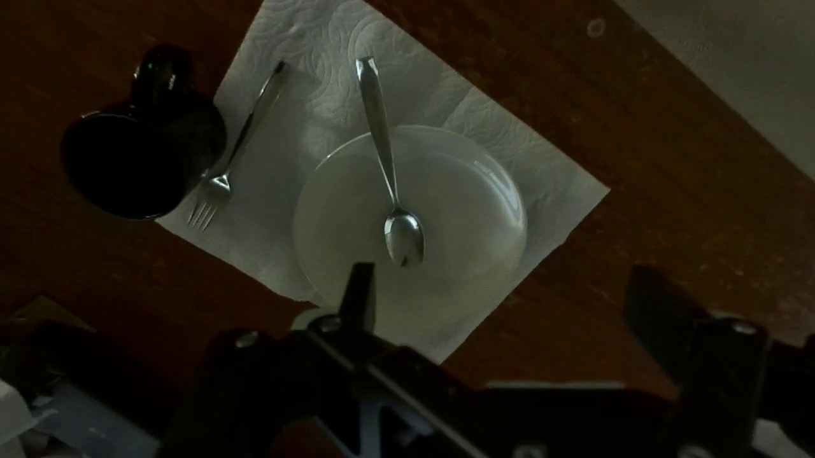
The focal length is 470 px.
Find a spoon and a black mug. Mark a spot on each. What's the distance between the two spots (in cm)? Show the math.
Spoon: pixel (386, 159), depth ≈ 39.9 cm
Black mug: pixel (172, 139), depth ≈ 32.0 cm
Offset in the image plane ≈ 14.2 cm
Depth offset = 39.9 − 32.0 = 7.9 cm
Total distance = √(offset in the image plane² + depth offset²) = √(14.2² + 7.9²) = 16.2 cm
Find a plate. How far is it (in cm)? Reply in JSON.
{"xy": [464, 203], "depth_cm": 43.3}
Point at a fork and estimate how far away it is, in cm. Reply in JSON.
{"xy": [247, 130], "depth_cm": 40.8}
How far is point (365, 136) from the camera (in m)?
0.390
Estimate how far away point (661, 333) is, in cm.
13.7
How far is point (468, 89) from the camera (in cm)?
40.1
